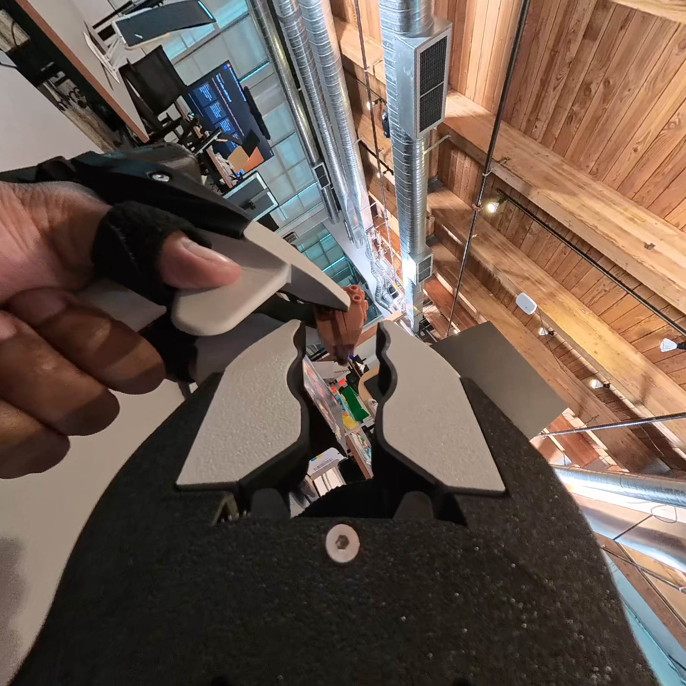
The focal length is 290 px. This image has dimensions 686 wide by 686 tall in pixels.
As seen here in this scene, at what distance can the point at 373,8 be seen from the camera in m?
3.426

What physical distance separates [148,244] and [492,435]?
122mm

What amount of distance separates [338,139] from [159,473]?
6.066 meters

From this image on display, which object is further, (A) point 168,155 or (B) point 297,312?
(A) point 168,155

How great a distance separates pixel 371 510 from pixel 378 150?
5.684 m

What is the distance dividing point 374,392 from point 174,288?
58.6cm

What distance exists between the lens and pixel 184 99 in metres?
4.032

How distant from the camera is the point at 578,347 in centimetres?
314.7

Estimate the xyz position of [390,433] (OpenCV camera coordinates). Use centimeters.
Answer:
(1.2, 2.3, 7.4)

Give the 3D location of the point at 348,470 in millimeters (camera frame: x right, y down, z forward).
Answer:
(41, 840, 1897)

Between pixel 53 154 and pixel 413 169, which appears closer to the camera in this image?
pixel 53 154

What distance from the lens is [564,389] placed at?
4083mm

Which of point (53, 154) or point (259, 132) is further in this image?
point (259, 132)

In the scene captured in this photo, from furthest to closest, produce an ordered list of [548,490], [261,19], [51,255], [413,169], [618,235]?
[261,19]
[413,169]
[618,235]
[51,255]
[548,490]

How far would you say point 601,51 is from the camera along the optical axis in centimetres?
189.5

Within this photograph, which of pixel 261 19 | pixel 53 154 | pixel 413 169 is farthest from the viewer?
pixel 261 19

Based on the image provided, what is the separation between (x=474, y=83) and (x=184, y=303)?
13.030ft

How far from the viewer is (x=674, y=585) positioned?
378.9 cm

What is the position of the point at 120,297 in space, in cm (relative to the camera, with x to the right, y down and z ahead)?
(-9.2, -1.9, 12.0)

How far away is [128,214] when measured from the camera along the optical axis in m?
0.097

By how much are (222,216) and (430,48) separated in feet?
9.928

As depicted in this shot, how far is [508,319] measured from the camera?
4.607 meters

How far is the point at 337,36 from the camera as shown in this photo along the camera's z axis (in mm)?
3990
